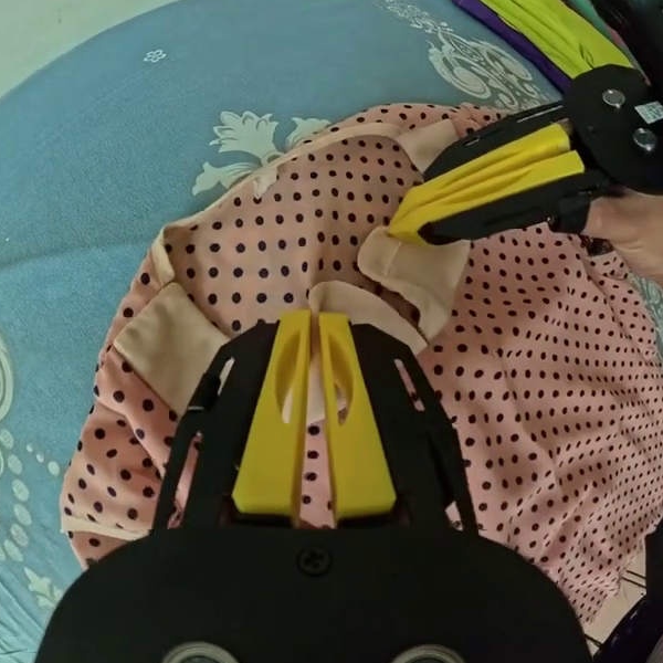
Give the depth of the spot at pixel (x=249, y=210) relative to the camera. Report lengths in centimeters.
22.1 centimeters.

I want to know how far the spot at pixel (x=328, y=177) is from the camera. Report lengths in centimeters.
23.9 centimeters.

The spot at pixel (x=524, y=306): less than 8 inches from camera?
No.

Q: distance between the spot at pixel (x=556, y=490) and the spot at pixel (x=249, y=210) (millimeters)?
381 millimeters.

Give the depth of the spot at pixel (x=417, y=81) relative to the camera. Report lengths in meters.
0.313 meters.

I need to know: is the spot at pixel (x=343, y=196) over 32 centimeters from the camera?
No.

